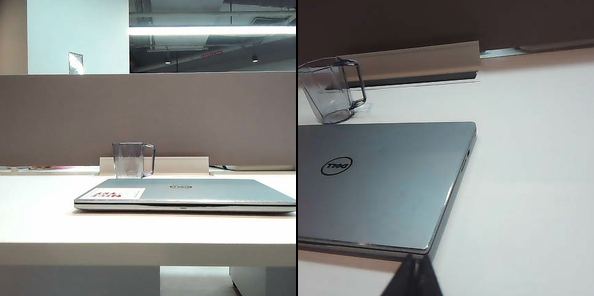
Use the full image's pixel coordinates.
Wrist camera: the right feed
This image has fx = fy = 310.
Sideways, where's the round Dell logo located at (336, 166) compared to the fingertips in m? left 0.140
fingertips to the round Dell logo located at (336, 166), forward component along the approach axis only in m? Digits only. 0.264
